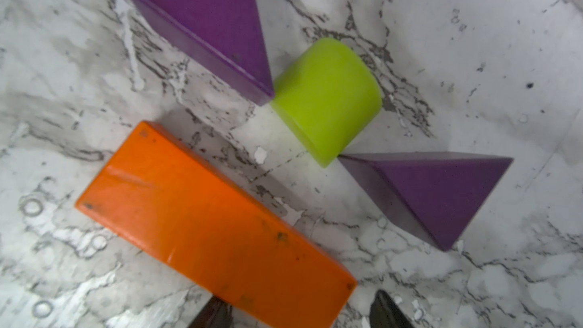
The lime-green cylinder stub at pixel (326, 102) stays where it is. Does the long orange painted rectangular bar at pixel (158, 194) need to be moved left or right to reach it? right
To get the long orange painted rectangular bar onto the lime-green cylinder stub, is the required image direction down or up? up
